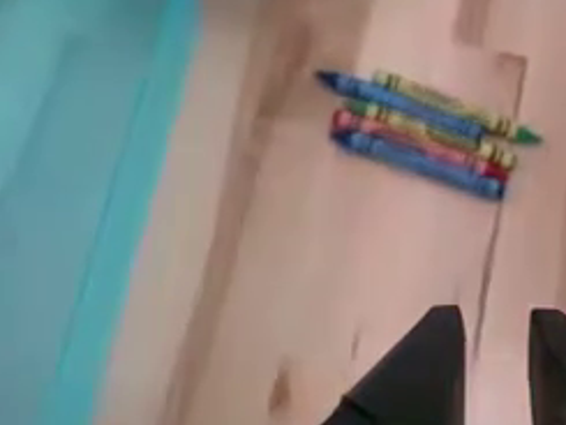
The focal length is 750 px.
What's the camera's distance to the spot at pixel x=47, y=35, in mm?
~406 mm
What is the depth value of the spot at pixel x=33, y=379, in mm?
~350 mm
Please report the distance between the lens and the spot at pixel x=218, y=130. Use mm.
~384 mm
Give me the range from the camera to the spot at pixel x=518, y=3. Use mm.
~398 mm
What depth does the camera see the spot at pixel x=107, y=35 at, in mm?
~404 mm
